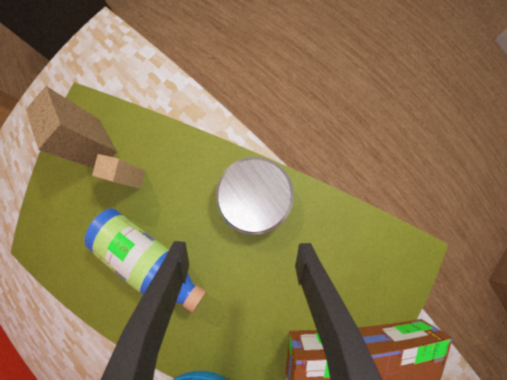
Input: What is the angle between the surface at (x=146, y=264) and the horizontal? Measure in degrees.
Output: 26
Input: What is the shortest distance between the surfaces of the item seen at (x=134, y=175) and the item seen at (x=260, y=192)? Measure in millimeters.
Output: 105
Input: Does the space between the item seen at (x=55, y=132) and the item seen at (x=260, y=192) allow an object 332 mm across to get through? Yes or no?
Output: no
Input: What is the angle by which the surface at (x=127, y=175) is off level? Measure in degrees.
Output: 90
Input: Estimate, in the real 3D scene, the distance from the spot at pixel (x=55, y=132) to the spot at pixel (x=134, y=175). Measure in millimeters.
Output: 111
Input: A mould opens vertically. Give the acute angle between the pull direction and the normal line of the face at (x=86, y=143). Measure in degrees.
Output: 90
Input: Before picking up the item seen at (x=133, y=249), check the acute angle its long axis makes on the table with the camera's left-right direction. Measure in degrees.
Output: 31
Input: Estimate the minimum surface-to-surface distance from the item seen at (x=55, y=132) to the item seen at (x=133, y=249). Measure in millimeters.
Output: 73
